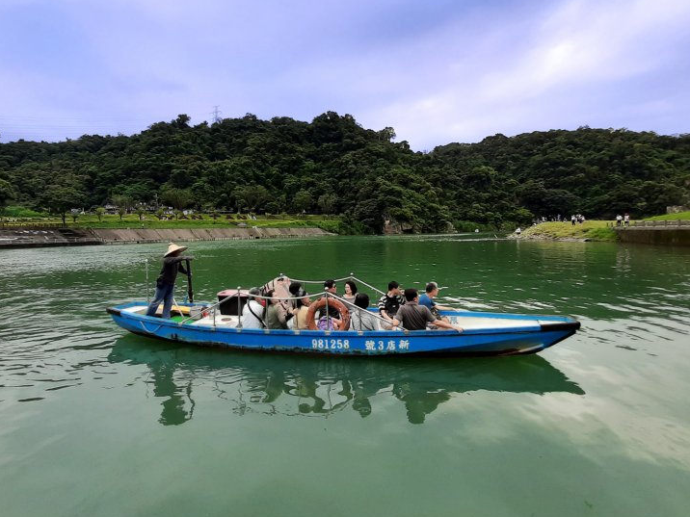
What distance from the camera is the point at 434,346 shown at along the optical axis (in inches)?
396

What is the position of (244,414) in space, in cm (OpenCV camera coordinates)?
(-175, 269, 800)

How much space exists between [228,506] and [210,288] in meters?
17.5

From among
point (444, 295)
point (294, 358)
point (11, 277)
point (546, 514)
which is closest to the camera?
point (546, 514)

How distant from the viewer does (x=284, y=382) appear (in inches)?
373

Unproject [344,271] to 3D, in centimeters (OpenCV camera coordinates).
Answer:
(-4, 80, 3001)

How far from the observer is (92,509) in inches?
217

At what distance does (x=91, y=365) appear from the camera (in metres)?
10.8

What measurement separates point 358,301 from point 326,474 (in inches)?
208

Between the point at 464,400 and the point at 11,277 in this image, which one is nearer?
the point at 464,400

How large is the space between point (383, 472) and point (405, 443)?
2.86ft

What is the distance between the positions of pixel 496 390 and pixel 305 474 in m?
4.47

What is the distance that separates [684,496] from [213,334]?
30.6ft

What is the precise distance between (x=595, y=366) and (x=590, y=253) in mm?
31836

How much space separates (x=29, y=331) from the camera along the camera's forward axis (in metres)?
13.8

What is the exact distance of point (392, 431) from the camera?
7.31 meters

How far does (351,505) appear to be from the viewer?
5507 mm

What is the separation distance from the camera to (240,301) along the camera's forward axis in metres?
11.6

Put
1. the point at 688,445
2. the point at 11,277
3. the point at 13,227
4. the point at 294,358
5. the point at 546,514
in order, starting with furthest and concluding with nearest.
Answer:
the point at 13,227 > the point at 11,277 > the point at 294,358 > the point at 688,445 > the point at 546,514

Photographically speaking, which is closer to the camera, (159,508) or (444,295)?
(159,508)

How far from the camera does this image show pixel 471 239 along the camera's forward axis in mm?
71841

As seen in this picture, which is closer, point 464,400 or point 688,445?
point 688,445

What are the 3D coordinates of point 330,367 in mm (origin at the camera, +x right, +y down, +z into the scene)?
(-342, 2430, 10335)
